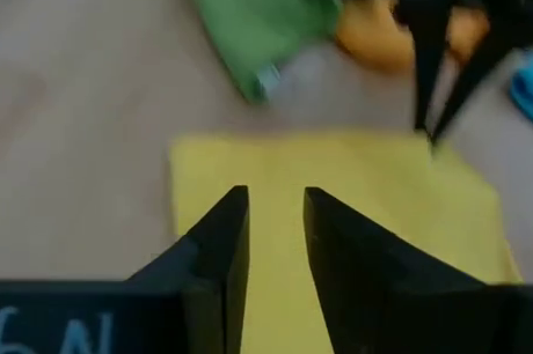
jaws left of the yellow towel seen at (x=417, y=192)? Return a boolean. true
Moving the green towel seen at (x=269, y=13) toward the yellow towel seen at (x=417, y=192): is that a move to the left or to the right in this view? right
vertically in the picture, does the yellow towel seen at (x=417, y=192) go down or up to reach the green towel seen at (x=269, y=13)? up
